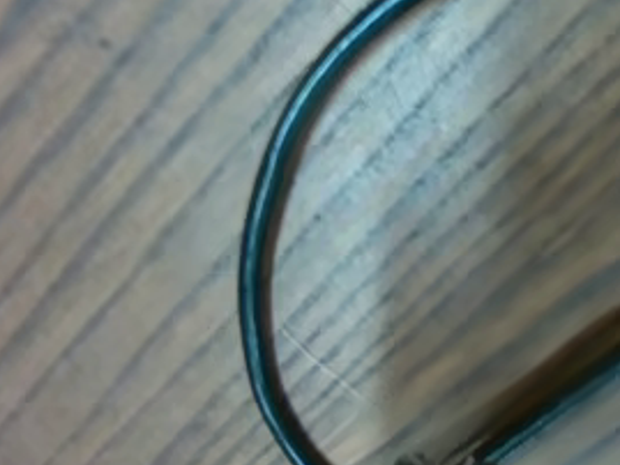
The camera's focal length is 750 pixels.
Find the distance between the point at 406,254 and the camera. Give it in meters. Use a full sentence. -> The distance between the lens and the point at 406,254 is 0.147 m.
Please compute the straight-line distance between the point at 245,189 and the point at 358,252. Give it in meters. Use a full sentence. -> Between the point at 245,189 and the point at 358,252, the distance is 0.026 m.
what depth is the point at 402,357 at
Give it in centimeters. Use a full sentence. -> Relative to the camera, the point at 402,357 sits at a depth of 15.1 cm.
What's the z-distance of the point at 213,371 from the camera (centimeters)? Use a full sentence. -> The camera sees the point at 213,371 at a depth of 16.4 cm.
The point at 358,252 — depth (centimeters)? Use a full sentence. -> Measured from the camera, the point at 358,252 is 15.0 cm away.
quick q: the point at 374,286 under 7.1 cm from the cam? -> Nope.
